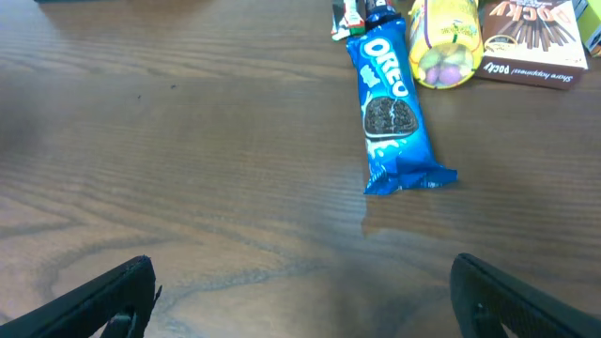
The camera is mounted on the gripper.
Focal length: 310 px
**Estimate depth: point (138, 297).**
8.8 cm.

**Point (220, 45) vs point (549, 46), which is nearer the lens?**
Point (549, 46).

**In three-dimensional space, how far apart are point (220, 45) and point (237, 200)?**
21.3 cm.

